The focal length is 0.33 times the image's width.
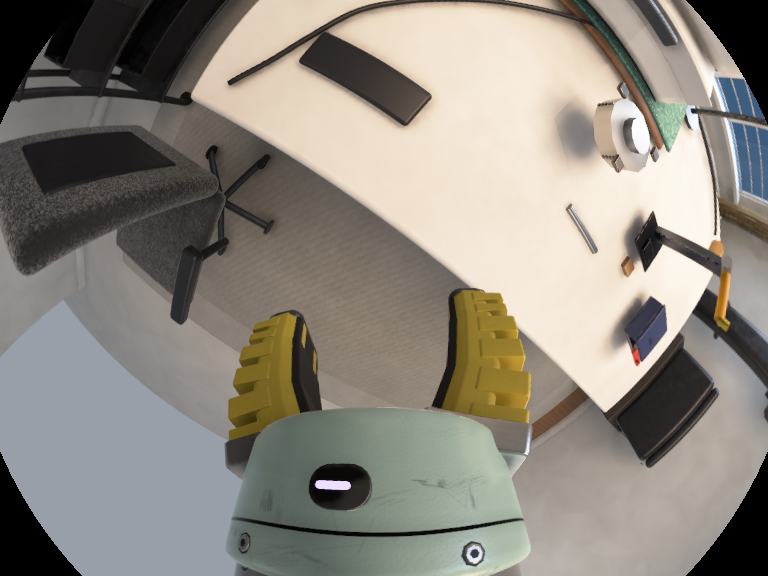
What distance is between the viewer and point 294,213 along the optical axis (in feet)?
3.362

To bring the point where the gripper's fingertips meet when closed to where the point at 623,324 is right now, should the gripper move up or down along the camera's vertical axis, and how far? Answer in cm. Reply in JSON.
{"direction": "down", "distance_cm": 7.3}

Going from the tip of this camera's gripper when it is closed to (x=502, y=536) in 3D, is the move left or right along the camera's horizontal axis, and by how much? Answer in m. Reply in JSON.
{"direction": "right", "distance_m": 0.022}

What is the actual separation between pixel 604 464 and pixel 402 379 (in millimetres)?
2178

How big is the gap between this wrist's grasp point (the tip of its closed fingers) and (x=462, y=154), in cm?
29.3

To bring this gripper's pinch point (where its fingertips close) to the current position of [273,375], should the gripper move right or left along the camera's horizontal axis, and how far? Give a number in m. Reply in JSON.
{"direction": "left", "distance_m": 0.035}

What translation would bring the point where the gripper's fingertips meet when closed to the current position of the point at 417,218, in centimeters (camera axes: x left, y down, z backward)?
(-4.9, -12.0, -22.2)

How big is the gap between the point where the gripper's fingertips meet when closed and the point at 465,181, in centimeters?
28.5

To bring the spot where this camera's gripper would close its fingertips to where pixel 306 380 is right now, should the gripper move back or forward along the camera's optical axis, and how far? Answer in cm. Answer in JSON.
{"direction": "back", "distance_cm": 2.9}

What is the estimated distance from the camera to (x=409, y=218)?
33.8 cm

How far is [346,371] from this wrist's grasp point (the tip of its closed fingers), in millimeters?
1433

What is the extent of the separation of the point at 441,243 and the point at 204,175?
1.743ft

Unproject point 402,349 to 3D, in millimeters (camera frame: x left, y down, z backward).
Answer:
(-103, 343, -1373)

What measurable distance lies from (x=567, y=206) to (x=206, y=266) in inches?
58.79

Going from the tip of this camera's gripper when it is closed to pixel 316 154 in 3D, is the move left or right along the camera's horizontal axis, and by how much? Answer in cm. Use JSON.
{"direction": "left", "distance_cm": 8.7}

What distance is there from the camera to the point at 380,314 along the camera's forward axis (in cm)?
126.4

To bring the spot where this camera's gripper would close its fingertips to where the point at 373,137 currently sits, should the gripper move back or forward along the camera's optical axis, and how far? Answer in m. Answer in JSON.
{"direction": "forward", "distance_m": 0.170}

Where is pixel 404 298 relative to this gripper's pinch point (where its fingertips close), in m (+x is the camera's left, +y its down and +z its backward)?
(-0.103, 0.028, -1.109)

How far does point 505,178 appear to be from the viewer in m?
0.309

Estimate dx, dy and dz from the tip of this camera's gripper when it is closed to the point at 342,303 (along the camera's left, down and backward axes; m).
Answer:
(0.203, 0.053, -1.116)
